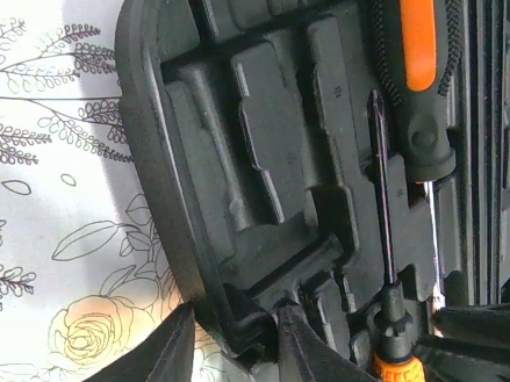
Query: Which direction, left or right, do you sweep the orange-and-black handle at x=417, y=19 to get it closer to the gripper, as the camera sees it?
Result: left
Query: If the gripper is at the image centre, which way, right or left, must it move in the image to reach the orange-and-black handle?
Result: right
